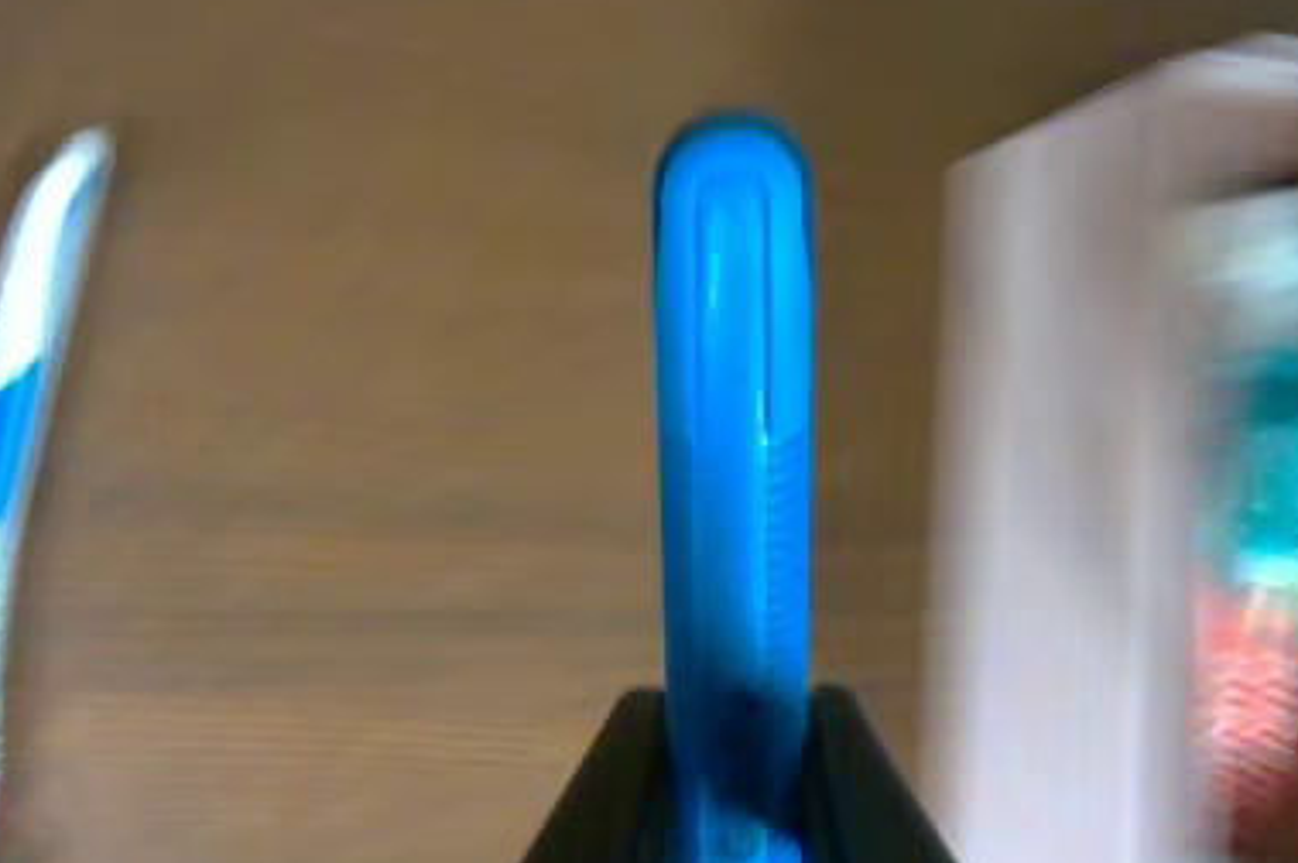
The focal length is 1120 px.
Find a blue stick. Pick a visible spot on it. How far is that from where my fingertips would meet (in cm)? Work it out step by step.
Where the fingertips would meet: pixel (738, 745), depth: about 9.5 cm
Blue stick: pixel (734, 200), depth: about 7.4 cm
Ahead = object depth - fingertip depth = 7.4 - 9.5 = -2.1 cm
Right of the fingertips: about 0.0 cm
Down from the fingertips: about -4.4 cm
Distance = sqrt(ahead^2 + right^2 + down^2) = sqrt((-2.1)^2 + 0.0^2 + (-4.4)^2) = 4.9 cm
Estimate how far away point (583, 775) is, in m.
0.077
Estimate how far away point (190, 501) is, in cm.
23.5
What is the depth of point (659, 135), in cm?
26.2
